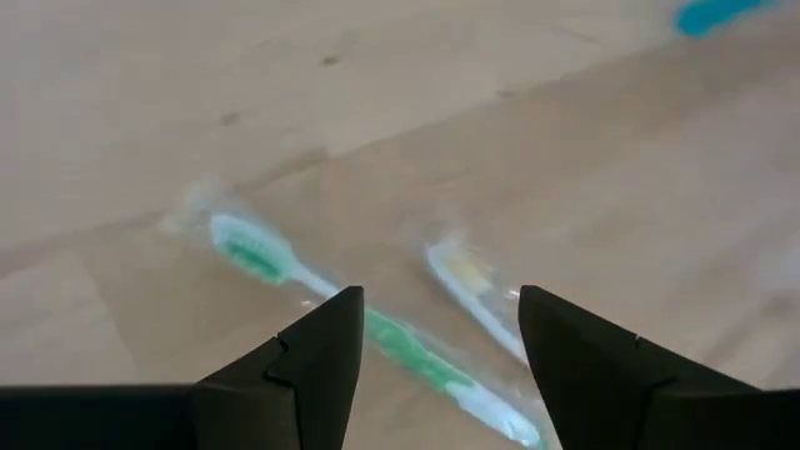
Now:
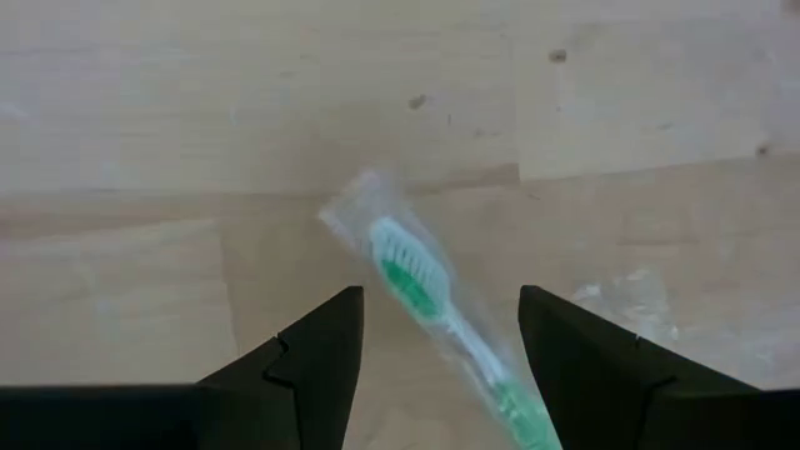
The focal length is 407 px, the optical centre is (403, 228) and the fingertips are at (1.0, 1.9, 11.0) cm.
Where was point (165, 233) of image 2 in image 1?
[35, 272]
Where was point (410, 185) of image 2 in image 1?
[234, 183]
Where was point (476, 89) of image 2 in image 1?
[273, 97]
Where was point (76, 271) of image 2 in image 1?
out of view
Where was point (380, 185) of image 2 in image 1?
[210, 190]
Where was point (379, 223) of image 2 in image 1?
[215, 219]
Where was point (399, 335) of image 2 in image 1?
[255, 298]
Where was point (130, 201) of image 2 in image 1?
out of view
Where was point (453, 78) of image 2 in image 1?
[252, 93]
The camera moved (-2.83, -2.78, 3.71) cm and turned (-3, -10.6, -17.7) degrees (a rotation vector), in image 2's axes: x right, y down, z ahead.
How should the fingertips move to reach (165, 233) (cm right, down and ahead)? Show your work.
Same point in image 1: (35, 272)
Lens distortion: small
Corrected for the turn = (35, 272) rotated by (3, 10.6, 17.7) degrees = (158, 158)
Disparity in y = 158 - 233 = -75 px
Pixels from centre = 158 - 228 = -70 px
Depth = (focal length * move down - pixels from centre * move ahead) / disparity = (407 * (-2.78) - (-70) * 3.71) / (-75) = (-1131.46 - (-259.7)) / (-75) = -871.76 / (-75) = 11.6 cm
Right of the camera = (x - centre x) * depth / focal length = (165 - 403) * 11.6 / 407 = -6.8 cm
Down from the camera = (y - centre y) * depth / focal length = (233 - 228) * 11.6 / 407 = 0.1 cm
From the fingertips = (right, down, depth) - fingertips = (-6.8, 0.1, 11.6) - (1.0, 1.9, 11.0) = (-7.8, -1.8, 0.6) cm
Between the fingers? no
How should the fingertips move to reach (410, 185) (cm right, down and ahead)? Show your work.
Same point in image 1: (234, 183)
Lens distortion: small
Corrected for the turn = (234, 183) rotated by (3, 10.6, 17.7) degrees = (338, 128)
Disparity in x = 338 - 410 = -72 px
Pixels from centre = 338 - 403 = -65 px
Depth = (focal length * move right - pixels from centre * move ahead) / disparity = (407 * (-2.83) - (-65) * 3.71) / (-72) = (-1151.81 - (-241.15)) / (-72) = -910.66 / (-72) = 12.6 cm
Right of the camera = (x - centre x) * depth / focal length = (410 - 403) * 12.6 / 407 = 0.2 cm
Down from the camera = (y - centre y) * depth / focal length = (185 - 228) * 12.6 / 407 = -1.3 cm
From the fingertips = (right, down, depth) - fingertips = (0.2, -1.3, 12.6) - (1.0, 1.9, 11.0) = (-0.8, -3.2, 1.6) cm
Between the fingers? no
